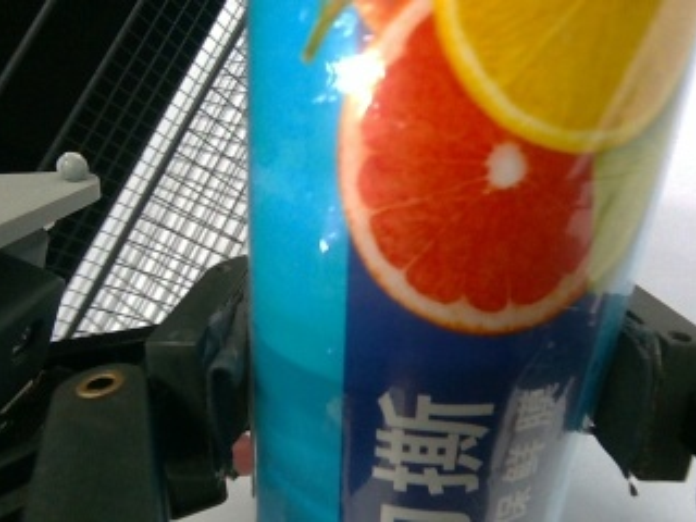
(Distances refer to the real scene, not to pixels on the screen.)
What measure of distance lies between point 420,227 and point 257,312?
28mm

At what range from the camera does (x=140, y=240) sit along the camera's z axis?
365mm

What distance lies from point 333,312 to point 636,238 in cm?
4.2

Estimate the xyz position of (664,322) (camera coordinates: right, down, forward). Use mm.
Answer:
(50, 10, 72)

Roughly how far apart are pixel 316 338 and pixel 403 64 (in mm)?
35

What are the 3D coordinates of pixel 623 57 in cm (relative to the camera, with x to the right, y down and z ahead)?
(3.0, -2.2, 5.0)

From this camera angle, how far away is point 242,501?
0.811 feet

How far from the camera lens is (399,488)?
0.065 meters

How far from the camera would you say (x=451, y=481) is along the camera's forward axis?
0.211ft

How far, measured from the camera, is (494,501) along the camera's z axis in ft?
0.217

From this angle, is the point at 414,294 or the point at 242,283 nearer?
the point at 414,294

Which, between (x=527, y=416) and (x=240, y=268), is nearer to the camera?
(x=527, y=416)

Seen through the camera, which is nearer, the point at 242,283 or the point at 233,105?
the point at 242,283

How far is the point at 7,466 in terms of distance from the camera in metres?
0.090

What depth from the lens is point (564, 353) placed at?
0.205 feet

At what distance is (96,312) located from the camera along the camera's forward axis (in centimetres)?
36.3

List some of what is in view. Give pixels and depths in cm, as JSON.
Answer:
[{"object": "tube", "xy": [429, 218], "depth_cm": 5.5}]
